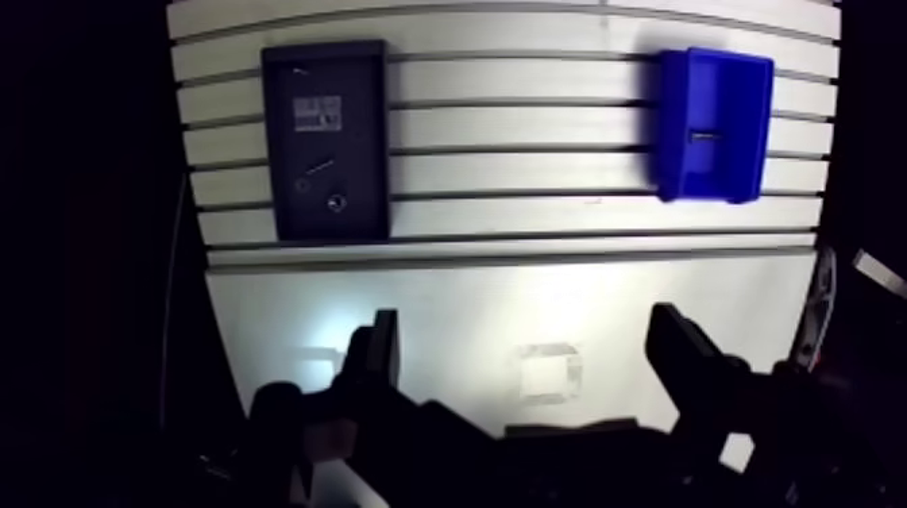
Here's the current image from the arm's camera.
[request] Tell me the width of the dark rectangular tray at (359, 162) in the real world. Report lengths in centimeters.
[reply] 12.6cm.
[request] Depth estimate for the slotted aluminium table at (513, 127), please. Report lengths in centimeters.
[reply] 52.4cm.
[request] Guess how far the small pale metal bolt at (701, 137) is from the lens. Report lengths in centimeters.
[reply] 51.3cm.
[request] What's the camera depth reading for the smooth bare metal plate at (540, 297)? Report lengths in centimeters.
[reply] 59.2cm.
